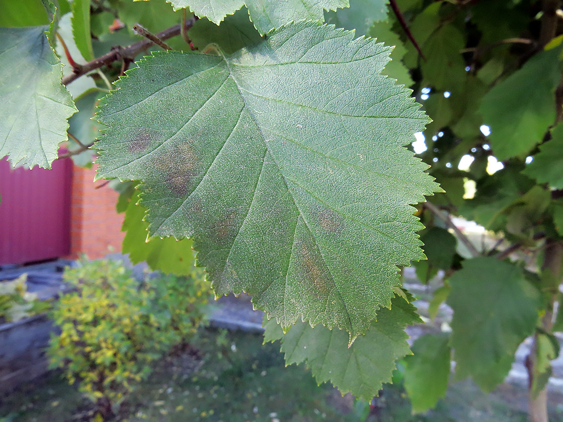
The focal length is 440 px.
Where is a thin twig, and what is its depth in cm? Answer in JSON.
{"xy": [124, 52], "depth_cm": 16.6}
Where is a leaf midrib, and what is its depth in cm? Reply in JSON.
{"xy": [291, 197], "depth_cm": 11.7}
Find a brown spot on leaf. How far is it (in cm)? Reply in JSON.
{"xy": [179, 168], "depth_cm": 12.1}
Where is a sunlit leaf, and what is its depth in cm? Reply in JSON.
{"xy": [353, 359], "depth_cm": 14.9}
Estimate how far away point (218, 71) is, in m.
0.135
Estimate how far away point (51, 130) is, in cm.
12.9
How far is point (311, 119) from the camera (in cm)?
12.5
